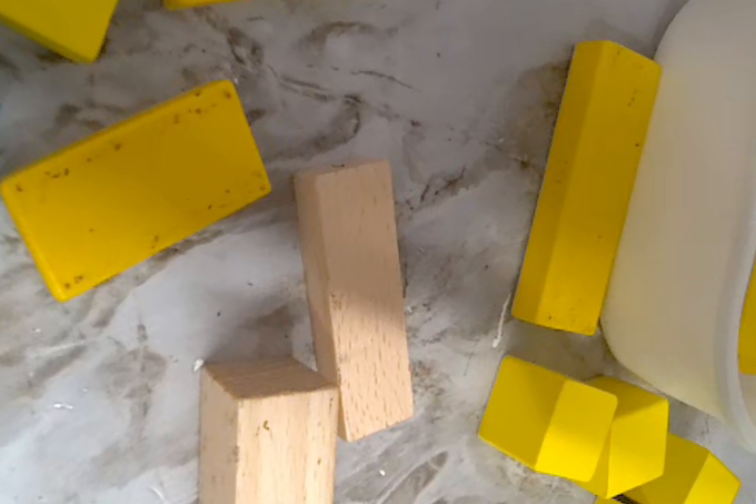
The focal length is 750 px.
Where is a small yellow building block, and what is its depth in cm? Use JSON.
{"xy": [163, 171], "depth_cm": 17.8}
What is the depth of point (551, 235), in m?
0.250
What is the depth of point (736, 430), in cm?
23.5
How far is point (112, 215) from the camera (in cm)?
17.4
